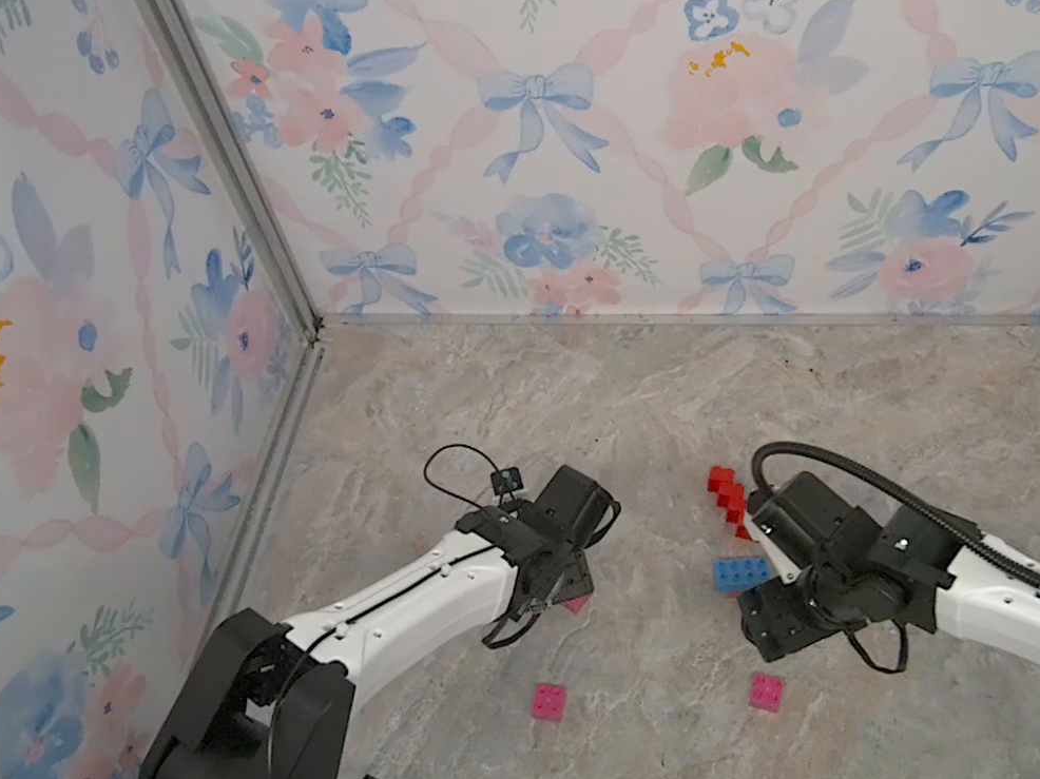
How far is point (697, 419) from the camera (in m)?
1.116
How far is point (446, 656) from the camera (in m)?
0.892
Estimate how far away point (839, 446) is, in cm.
109.7
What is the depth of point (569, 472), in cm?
72.6
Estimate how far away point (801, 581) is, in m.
0.706
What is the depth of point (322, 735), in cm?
42.8
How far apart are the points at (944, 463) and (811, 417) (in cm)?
18.7
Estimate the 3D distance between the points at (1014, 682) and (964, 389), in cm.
43.0
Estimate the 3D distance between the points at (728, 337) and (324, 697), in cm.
87.7
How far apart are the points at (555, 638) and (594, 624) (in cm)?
4.8
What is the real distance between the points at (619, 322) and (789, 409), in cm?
30.6
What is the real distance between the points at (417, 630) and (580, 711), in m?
0.406
